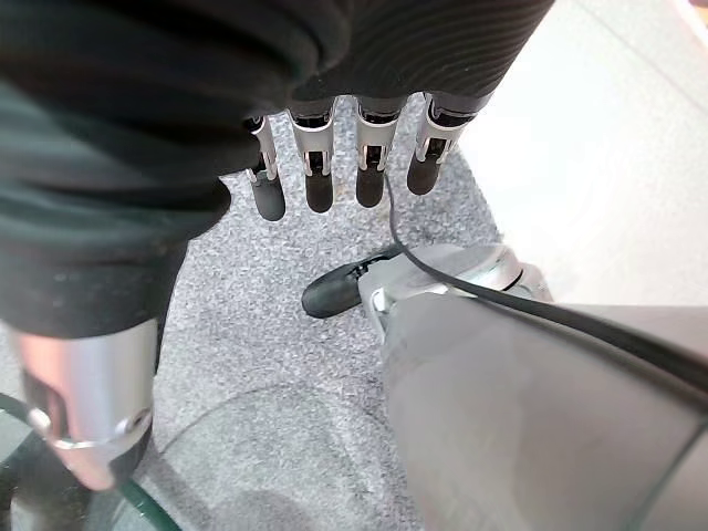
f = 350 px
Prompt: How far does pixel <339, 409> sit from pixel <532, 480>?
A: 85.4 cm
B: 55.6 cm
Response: B

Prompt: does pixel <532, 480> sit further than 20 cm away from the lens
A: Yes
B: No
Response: B

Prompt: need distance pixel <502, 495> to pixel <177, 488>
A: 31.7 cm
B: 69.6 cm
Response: B

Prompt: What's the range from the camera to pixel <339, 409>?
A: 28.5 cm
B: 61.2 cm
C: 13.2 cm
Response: B

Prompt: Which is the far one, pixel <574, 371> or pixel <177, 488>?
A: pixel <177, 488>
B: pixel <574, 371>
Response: A

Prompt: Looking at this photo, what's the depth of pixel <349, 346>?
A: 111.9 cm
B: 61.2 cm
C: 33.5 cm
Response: B

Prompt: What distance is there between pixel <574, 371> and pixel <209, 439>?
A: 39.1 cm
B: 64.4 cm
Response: B

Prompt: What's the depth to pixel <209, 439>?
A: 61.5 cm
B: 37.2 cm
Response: A

